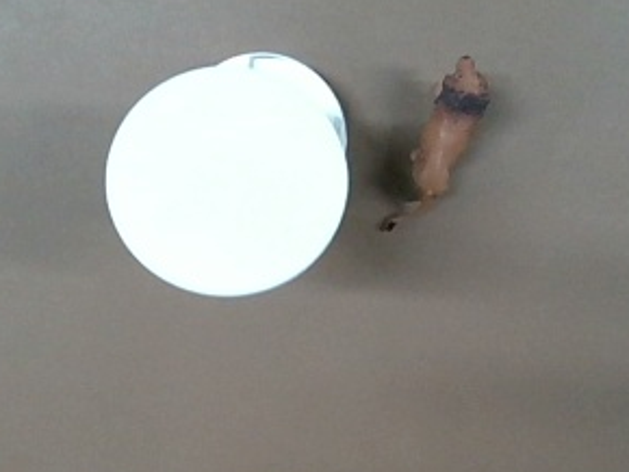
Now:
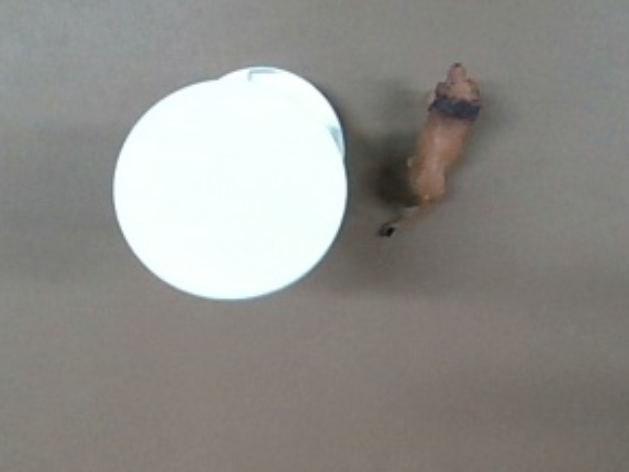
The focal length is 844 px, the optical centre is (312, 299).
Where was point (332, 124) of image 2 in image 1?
[335, 114]
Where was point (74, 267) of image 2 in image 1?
[66, 252]
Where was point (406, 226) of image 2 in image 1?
[408, 221]
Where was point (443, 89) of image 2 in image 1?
[450, 82]
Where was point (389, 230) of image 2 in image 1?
[390, 225]
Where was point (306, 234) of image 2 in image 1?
[306, 231]
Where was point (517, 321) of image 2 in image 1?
[517, 321]
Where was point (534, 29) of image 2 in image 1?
[546, 22]
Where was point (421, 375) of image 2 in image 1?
[418, 373]
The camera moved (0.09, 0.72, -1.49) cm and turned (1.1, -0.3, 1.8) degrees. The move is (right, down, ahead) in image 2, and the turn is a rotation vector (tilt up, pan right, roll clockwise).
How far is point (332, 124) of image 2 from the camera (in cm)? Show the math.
Same point in image 1: (335, 114)
Lens distortion: small
With the camera's turn undone = (335, 114) rotated by (-1.1, 0.3, -1.8) degrees = (334, 130)
Disparity in y = 130 - 124 = 6 px, too small to triangulate
Estimated depth ≈ 59.9 cm
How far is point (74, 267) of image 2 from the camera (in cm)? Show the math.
Same point in image 1: (66, 252)
Lens distortion: small
With the camera's turn undone = (66, 252) rotated by (-1.1, 0.3, -1.8) degrees = (70, 276)
Disparity in y = 276 - 267 = 9 px, too small to triangulate
Estimated depth ≈ 65.6 cm
